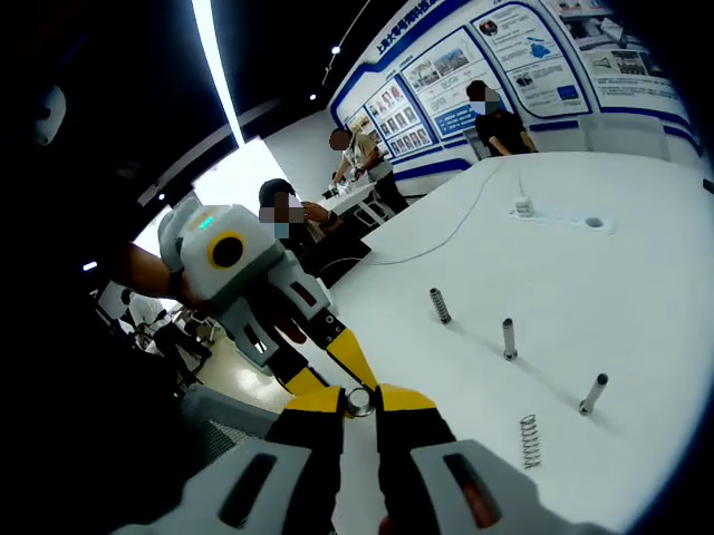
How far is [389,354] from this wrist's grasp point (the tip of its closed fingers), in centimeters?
21.2

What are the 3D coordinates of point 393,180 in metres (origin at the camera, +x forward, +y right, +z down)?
(2.510, 0.362, -1.102)

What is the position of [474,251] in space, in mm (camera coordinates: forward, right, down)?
(423, 222, -49)

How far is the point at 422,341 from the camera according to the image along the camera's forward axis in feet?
1.04

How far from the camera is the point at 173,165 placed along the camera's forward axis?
256.1 centimetres

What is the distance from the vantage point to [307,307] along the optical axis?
16.2 cm

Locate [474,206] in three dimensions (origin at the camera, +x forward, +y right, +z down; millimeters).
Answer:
(584, 316, -195)

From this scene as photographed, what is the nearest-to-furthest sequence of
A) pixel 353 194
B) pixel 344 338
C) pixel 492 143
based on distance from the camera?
pixel 344 338 → pixel 492 143 → pixel 353 194

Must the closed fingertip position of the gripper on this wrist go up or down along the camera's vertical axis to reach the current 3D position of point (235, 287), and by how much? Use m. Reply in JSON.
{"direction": "up", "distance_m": 0.054}

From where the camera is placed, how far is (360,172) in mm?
2340

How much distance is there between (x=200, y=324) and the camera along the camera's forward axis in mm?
3225

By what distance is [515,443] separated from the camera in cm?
13.8

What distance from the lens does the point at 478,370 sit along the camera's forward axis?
230mm

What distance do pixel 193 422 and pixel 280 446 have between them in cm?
26.1

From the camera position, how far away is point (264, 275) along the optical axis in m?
0.18

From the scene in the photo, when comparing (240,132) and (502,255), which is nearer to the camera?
(502,255)

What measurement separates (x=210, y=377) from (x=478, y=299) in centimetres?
312.0

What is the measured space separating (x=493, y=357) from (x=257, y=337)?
0.813 feet

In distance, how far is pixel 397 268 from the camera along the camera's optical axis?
0.53 metres

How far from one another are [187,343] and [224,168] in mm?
3258

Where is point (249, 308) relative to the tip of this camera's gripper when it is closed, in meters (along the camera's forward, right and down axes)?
(0.040, -0.090, -0.037)

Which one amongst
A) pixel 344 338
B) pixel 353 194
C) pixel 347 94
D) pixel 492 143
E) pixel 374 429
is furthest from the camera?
pixel 347 94

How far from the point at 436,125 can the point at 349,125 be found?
7.358ft

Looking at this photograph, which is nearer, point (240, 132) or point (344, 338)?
point (344, 338)

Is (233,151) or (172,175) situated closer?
(172,175)

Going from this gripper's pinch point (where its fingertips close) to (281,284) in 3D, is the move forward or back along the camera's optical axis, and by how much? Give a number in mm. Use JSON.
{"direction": "forward", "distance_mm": 47}

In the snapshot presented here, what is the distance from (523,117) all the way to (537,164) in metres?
1.47
